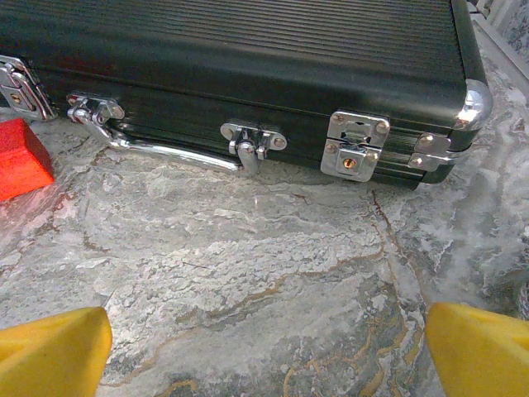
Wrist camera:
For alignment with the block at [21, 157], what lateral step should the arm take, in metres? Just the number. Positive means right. -0.132
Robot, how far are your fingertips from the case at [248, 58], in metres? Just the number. 0.113
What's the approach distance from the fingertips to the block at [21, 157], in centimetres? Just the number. 9.5
